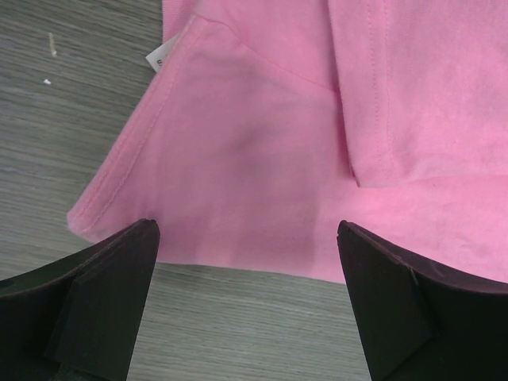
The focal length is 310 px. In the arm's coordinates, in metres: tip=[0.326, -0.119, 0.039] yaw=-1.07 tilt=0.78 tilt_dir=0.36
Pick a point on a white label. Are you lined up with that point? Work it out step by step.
White label: at (157, 55)
Going straight down, the gripper lands at: (244, 223)
Offset right in the picture ≈ -0.042 m
Offset up in the picture ≈ 0.086 m
Picture right, in the arm's axes = (cos(yaw), sin(yaw)) = (cos(-1.07), sin(-1.07)) = (0.480, -0.877)
Picture up, in the arm's axes = (-sin(yaw), cos(yaw)) = (0.877, 0.480)
Move = offset right · picture right + offset up · picture up = -0.042 · (0.480, -0.877) + 0.086 · (0.877, 0.480) = (0.055, 0.078) m
New position = tip + move = (0.326, -0.119) + (0.055, 0.078) = (0.381, -0.041) m
Length of the move = √(0.055² + 0.078²) = 0.095 m
Lined up (within 0.02 m)? 0.095 ≥ 0.02, so no
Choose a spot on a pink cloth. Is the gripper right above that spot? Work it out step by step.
Pink cloth: at (236, 151)
Going straight down, the gripper lands at: (244, 223)
Offset right in the picture ≈ -0.003 m
Offset up in the picture ≈ 0.038 m
Picture right, in the arm's axes = (cos(yaw), sin(yaw)) = (cos(-1.07), sin(-1.07)) = (0.480, -0.877)
Picture up, in the arm's axes = (-sin(yaw), cos(yaw)) = (0.877, 0.480)
Move = offset right · picture right + offset up · picture up = -0.003 · (0.480, -0.877) + 0.038 · (0.877, 0.480) = (0.032, 0.021) m
New position = tip + move = (0.326, -0.119) + (0.032, 0.021) = (0.358, -0.098) m
Length of the move = √(0.032² + 0.021²) = 0.038 m
Lined up (within 0.02 m)? 0.038 ≥ 0.02, so no
